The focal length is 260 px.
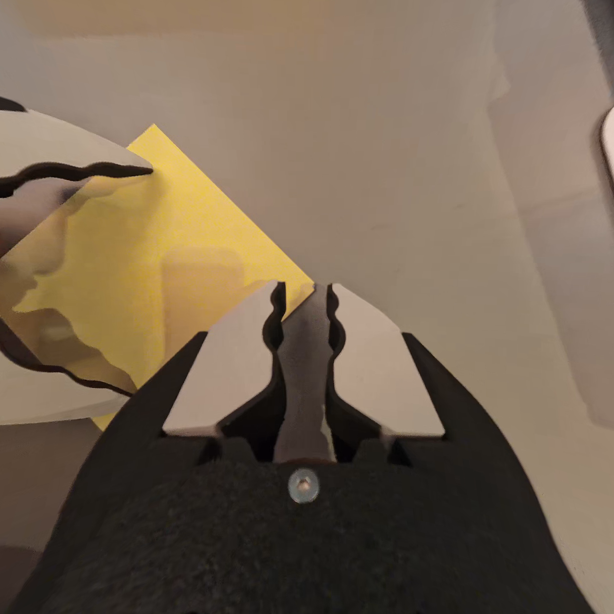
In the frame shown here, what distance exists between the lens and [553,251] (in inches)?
6.49

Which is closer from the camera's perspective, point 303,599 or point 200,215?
point 303,599

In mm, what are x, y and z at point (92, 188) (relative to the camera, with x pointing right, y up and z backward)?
(-139, 76, -167)

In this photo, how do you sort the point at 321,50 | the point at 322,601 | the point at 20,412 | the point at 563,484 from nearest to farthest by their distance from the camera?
1. the point at 322,601
2. the point at 20,412
3. the point at 563,484
4. the point at 321,50

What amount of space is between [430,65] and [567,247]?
15.1 cm

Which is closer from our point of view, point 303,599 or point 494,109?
point 303,599

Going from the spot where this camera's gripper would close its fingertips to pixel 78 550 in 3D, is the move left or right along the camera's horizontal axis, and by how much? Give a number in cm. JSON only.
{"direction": "left", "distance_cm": 3.8}

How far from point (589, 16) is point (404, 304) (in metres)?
0.24

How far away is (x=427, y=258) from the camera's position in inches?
6.48

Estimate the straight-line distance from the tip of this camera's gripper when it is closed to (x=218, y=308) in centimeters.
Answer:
5.9

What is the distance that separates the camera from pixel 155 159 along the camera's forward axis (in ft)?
0.55

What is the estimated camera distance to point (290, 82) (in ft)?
0.57

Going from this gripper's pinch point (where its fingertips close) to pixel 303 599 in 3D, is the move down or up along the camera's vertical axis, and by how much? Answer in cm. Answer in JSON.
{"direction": "down", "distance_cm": 5.3}

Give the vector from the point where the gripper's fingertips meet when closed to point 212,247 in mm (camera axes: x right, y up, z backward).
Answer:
(-60, 28, -22)

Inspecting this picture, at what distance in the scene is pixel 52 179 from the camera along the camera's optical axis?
167 mm

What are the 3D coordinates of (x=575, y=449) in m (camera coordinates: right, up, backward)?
(0.161, -0.085, -0.154)

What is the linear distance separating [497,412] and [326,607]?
166mm

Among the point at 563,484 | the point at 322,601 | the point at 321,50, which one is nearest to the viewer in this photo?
the point at 322,601

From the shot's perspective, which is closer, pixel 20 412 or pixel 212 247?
pixel 20 412

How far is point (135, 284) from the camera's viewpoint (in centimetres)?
16.2

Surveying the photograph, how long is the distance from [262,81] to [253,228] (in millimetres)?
102

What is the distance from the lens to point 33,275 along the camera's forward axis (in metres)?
0.16

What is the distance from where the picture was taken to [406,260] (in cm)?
16.4

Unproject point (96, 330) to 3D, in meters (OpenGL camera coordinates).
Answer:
(-0.130, -0.014, -0.160)

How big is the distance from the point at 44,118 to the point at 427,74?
222 mm

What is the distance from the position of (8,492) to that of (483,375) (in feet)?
0.96

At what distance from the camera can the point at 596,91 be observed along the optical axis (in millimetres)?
173
